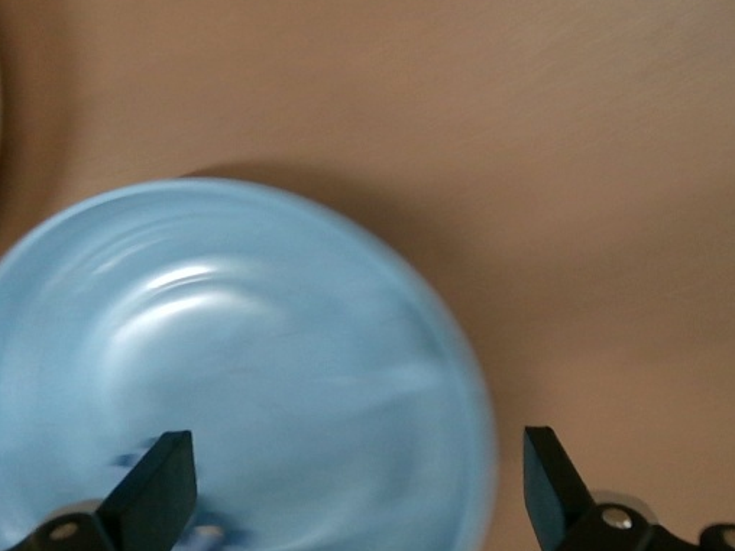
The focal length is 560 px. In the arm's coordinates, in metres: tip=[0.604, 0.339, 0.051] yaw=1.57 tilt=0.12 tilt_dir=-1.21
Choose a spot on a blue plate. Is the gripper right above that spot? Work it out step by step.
Blue plate: at (220, 349)
Going straight down, the gripper lands at: (379, 375)
Offset right in the picture ≈ -0.061 m
Offset up in the picture ≈ 0.008 m
Picture right, in the arm's axes = (cos(yaw), sin(yaw)) = (cos(1.57), sin(1.57)) = (0.001, 1.000)
Picture up, in the arm's axes = (-sin(yaw), cos(yaw)) = (-1.000, 0.001)
Move = offset right × picture right + offset up × picture up = -0.061 × (0.001, 1.000) + 0.008 × (-1.000, 0.001) = (-0.008, -0.061) m
New position = tip + move = (0.604, 0.339) + (-0.008, -0.061) = (0.596, 0.278) m
Distance to move = √((-0.008)² + (-0.061)²) = 0.062 m
Lined up (within 0.02 m)? 0.062 ≥ 0.02, so no
